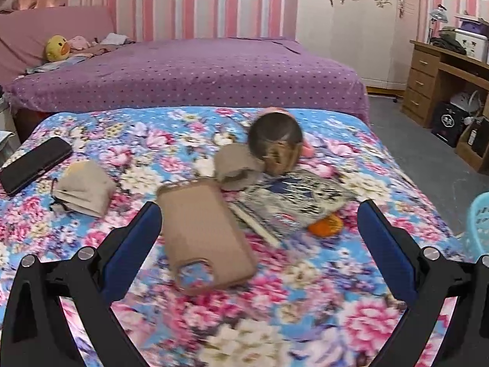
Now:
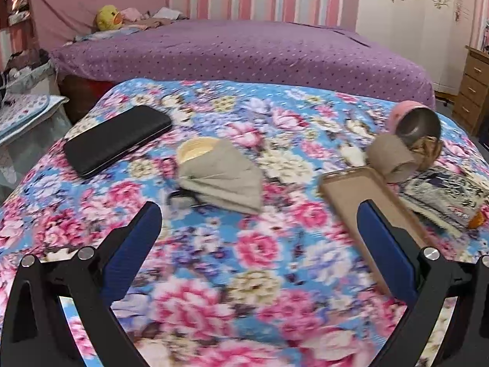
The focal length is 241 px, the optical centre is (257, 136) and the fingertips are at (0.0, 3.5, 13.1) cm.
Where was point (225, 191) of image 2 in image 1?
[81, 200]
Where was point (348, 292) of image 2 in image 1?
[146, 282]
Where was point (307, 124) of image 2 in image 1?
[174, 142]
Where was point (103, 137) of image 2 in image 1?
[24, 165]
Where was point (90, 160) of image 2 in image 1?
[14, 182]
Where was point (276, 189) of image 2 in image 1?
[123, 199]
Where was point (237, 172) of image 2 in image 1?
[93, 186]
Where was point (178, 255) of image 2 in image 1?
[50, 244]
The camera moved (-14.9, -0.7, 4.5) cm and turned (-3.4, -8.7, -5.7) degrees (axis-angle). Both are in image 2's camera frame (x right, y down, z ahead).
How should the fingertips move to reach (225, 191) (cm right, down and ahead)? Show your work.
Match in image 1: (81, 200)
Lens distortion: too large to triangulate
Depth ≈ 20.7 cm
Right of the camera = (x − centre x) × depth ÷ focal length = (225 − 257) × 20.7 ÷ 241 = -2.7 cm
Down from the camera = (y − centre y) × depth ÷ focal length = (191 − 136) × 20.7 ÷ 241 = 4.7 cm
From the fingertips = (right, down, depth) − fingertips = (-2.7, 4.7, 20.7) − (0.0, 3.5, 13.1) = (-2.7, 1.2, 7.6) cm
Is that point where the fingertips would close? no
